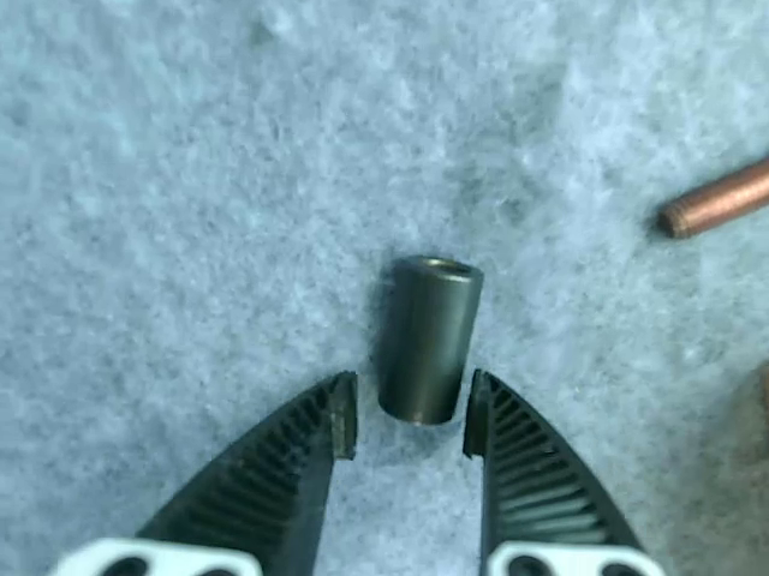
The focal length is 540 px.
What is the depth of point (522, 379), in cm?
13.2
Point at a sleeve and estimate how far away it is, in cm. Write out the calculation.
Location: (429, 340)
Edge pixels: (403, 420), (439, 258)
Size in pixels = √((439 − 403)² + (420 − 258)²) = 166 px
Actual size ≈ 3.6 cm
Distance = focal length × actual size / size in pixels = 540 × 3.6 / 166 = 11.7 cm
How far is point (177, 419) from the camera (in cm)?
12.6
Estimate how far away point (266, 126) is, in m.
0.111
